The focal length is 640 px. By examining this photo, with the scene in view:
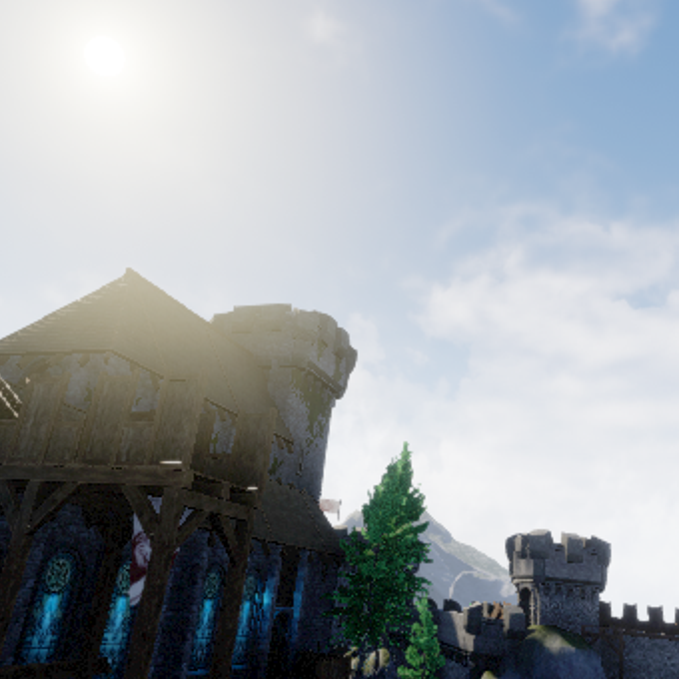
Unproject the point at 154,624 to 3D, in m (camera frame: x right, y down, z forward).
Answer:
(-3.58, 5.62, 12.92)

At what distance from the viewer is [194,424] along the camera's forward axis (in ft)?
46.4

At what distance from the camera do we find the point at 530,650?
4555 centimetres

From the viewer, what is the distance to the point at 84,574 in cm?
2047

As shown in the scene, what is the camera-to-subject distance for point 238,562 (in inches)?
621

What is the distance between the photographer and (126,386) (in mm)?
15374

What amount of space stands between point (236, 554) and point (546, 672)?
37.8 m

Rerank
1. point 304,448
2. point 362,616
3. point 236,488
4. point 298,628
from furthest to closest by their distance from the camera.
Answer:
point 304,448
point 362,616
point 298,628
point 236,488

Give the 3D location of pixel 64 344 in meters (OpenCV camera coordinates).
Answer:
(-10.90, 0.24, 26.80)

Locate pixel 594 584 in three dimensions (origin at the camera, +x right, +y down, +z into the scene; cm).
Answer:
(2021, 1939, 4868)

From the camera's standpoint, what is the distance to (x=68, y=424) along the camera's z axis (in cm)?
1553

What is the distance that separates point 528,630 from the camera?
47.2 meters

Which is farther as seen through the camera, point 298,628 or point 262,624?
point 298,628

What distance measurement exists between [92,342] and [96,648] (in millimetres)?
12834

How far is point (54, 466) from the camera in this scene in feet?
50.1

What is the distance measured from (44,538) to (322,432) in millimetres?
25392

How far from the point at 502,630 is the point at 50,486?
41.6 m

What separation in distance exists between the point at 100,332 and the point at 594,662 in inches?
1578

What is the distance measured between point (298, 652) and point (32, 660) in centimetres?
1567

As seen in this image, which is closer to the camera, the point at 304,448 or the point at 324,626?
the point at 324,626

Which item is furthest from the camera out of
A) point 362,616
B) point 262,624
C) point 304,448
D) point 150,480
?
point 304,448

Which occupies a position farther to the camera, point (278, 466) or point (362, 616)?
point (278, 466)

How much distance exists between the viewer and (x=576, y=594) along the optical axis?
48.7 metres
